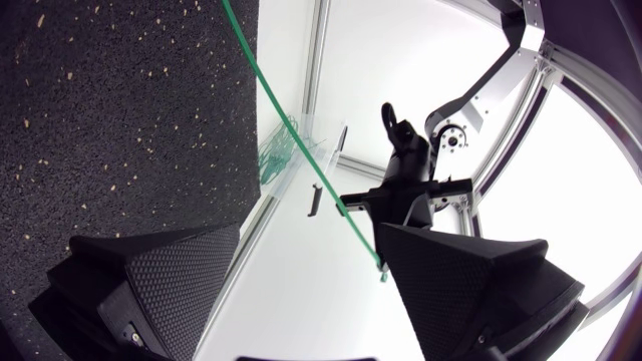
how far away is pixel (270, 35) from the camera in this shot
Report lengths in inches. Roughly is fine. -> 16 in
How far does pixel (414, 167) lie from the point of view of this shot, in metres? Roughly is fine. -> 0.23 m
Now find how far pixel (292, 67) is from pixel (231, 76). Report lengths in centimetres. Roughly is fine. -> 31 cm
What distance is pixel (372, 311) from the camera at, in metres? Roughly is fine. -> 0.54 m
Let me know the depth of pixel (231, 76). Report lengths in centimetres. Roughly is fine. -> 32 cm
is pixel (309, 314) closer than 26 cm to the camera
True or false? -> False
